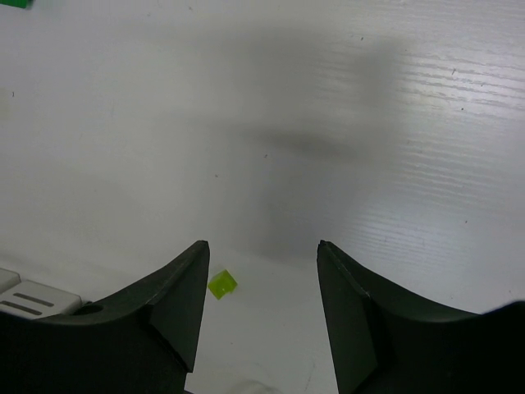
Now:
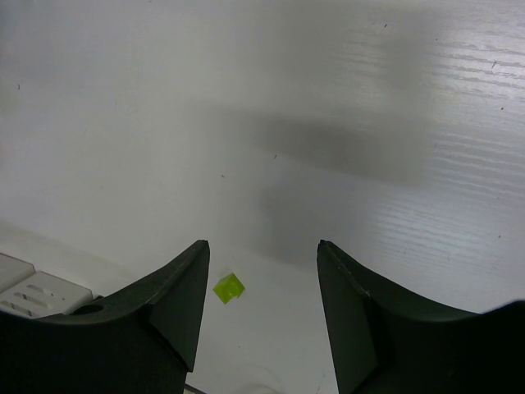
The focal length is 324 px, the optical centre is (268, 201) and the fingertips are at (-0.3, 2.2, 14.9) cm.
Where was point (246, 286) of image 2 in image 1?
[239, 282]
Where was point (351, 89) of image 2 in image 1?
[331, 100]
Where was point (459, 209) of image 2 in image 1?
[431, 199]
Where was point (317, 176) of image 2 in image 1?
[305, 177]
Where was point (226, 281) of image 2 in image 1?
[220, 278]
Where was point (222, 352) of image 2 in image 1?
[215, 349]
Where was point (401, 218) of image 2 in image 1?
[381, 209]
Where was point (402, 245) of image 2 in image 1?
[383, 233]
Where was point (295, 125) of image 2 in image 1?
[284, 132]
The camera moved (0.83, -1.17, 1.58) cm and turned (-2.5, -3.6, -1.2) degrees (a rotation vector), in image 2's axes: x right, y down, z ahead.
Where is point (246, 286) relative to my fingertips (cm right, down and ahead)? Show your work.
Match in image 1: (239, 282)
Lens distortion: small
Corrected for the turn = (239, 282) rotated by (2.5, 3.6, 1.2) degrees = (258, 266)
Shift in y = 266 - 286 = -20 px
Pixels from centre = 266 - 201 = 65 px
Depth = (focal length * move down - pixels from centre * move ahead) / shift = (324 * (-1.17) - 65 * 1.58) / (-20) = (-379.08 - 102.7) / (-20) = -481.78 / (-20) = 24.1 cm
Right of the camera = (x - centre x) * depth / focal length = (246 - 268) * 24.1 / 324 = -1.6 cm
Down from the camera = (y - centre y) * depth / focal length = (286 - 201) * 24.1 / 324 = 6.3 cm
Offset = (right, down, depth) - fingertips = (-1.6, 6.3, 24.1) - (-0.3, 2.2, 14.9) = (-1.3, 4.1, 9.2) cm
Between the fingers? no
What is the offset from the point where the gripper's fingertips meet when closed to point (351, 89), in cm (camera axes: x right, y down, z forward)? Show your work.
Match in image 1: (331, 100)
Lens distortion: small
Corrected for the turn = (331, 100) rotated by (2.5, 3.6, 1.2) degrees = (356, 84)
Shift in x = 356 - 351 = 5 px, too small to triangulate
Depth by eye ≈ 17.0 cm
Right of the camera = (x - centre x) * depth / focal length = (351 - 268) * 17.0 / 324 = 4.4 cm
Down from the camera = (y - centre y) * depth / focal length = (89 - 201) * 17.0 / 324 = -5.9 cm
Offset = (right, down, depth) - fingertips = (4.4, -5.9, 17.0) - (-0.3, 2.2, 14.9) = (4.7, -8.1, 2.1) cm
Between the fingers? no
